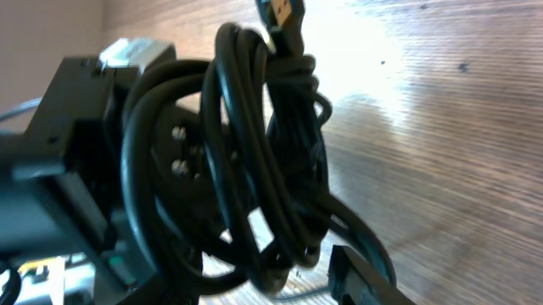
For this image, determine the depth of the point at (532, 70). Use mm. No need to be exact.
Answer: Depth: 150 mm.
In this picture, how far from the camera is the point at (25, 226), in mm? No need to be exact.
Answer: I'd say 96 mm.
How do the point at (433, 257) and the point at (119, 285) compare, which is closer to the camera?
Answer: The point at (119, 285) is closest.
